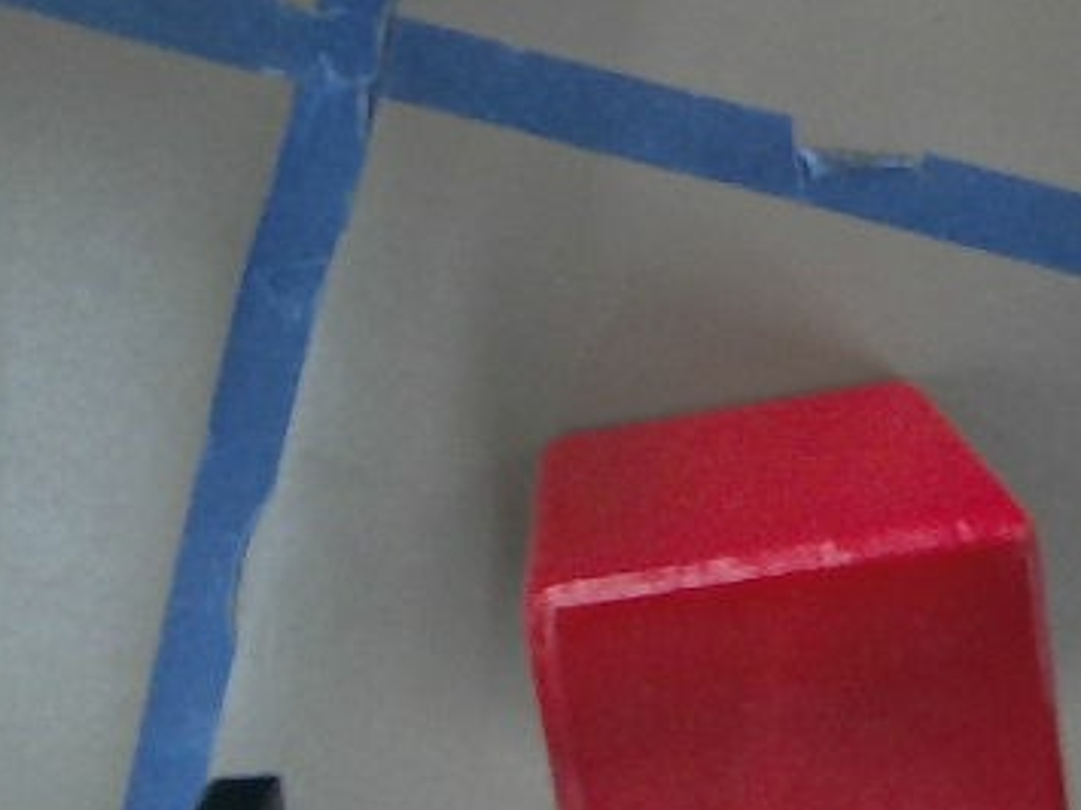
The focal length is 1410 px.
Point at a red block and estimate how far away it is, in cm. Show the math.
Location: (790, 647)
Edge pixels: (550, 739), (1049, 663)
Span in the image = sqrt((1049 - 550)**2 + (739 - 663)**2) = 505 px
Physical span ~ 4.8 cm
Depth = focal length * physical span / span in the image = 1410 * 4.8 / 505 = 13.4 cm
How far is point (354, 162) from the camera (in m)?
0.17
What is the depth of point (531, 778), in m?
0.19
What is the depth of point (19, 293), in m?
0.17
